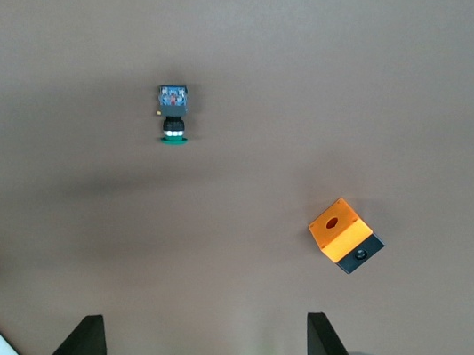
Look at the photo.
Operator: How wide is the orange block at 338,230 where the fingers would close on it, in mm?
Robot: about 70 mm
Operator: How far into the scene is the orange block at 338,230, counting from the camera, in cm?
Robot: about 49.4 cm
